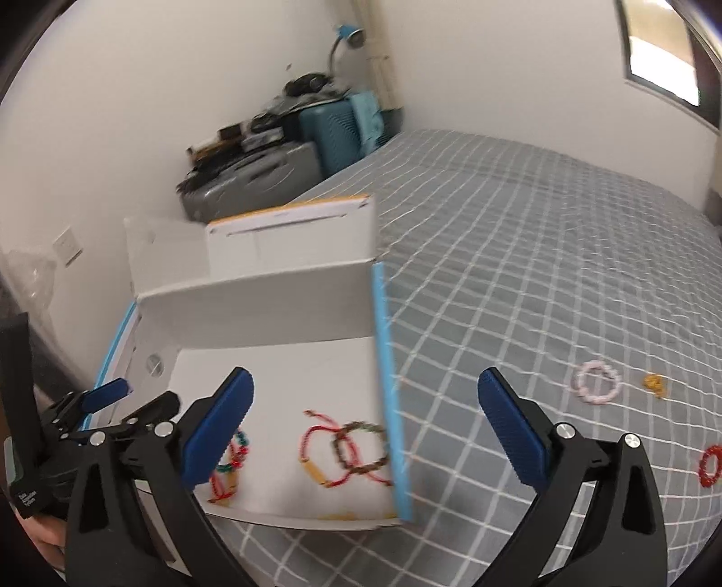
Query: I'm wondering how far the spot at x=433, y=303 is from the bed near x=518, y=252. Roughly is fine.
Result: 0.23 meters
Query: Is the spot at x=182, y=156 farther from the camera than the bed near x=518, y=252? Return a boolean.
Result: true
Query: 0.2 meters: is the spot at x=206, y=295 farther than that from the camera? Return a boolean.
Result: true
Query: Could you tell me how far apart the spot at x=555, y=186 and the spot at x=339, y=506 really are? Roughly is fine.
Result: 0.93 meters
